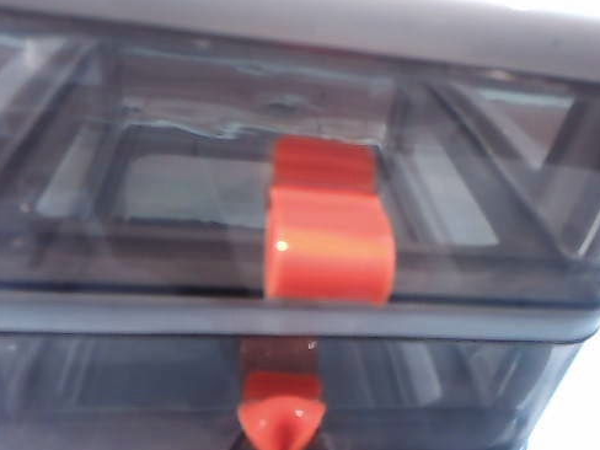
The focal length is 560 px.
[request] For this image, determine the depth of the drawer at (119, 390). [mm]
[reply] 106
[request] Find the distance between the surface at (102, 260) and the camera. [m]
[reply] 0.089
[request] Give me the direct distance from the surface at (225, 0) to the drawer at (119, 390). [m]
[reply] 0.073
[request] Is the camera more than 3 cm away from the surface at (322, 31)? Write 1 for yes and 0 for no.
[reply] 1
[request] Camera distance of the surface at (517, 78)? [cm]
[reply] 7.6
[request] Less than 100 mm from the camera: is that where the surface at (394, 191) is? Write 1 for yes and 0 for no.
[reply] 1
